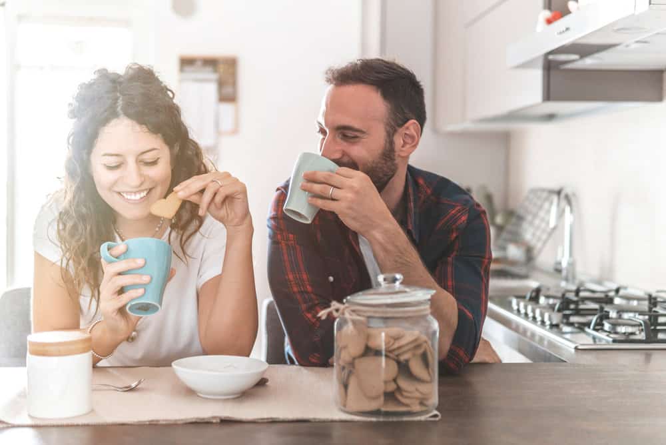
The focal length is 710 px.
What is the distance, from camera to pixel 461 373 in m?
1.26

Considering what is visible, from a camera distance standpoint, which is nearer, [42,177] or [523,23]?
[523,23]

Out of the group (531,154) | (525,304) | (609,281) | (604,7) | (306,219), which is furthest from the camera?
(531,154)

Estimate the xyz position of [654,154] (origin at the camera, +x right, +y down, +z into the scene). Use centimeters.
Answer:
(104, -22, 230)

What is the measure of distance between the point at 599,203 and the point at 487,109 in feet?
1.88

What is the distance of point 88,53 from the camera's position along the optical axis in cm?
376

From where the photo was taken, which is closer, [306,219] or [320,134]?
[306,219]

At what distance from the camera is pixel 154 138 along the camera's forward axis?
140 centimetres

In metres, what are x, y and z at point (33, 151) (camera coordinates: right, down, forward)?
(-1.57, -0.37, 3.71)

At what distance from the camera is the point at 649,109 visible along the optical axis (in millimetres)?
2316

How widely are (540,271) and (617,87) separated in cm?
101

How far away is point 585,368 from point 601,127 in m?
1.59

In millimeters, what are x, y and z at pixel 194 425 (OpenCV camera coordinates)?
(-186, 273, 953)

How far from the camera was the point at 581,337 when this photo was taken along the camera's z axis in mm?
1765

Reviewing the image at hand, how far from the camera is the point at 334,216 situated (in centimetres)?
162

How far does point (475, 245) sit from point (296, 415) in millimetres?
728

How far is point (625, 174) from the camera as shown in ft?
8.14

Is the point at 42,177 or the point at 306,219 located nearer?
the point at 306,219

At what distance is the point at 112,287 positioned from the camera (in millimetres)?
1098

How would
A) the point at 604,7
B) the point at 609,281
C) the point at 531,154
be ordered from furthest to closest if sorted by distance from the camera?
the point at 531,154 → the point at 609,281 → the point at 604,7

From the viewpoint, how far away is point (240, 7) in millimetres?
3539

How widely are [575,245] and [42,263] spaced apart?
2.15 meters

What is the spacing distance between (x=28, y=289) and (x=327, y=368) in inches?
37.1
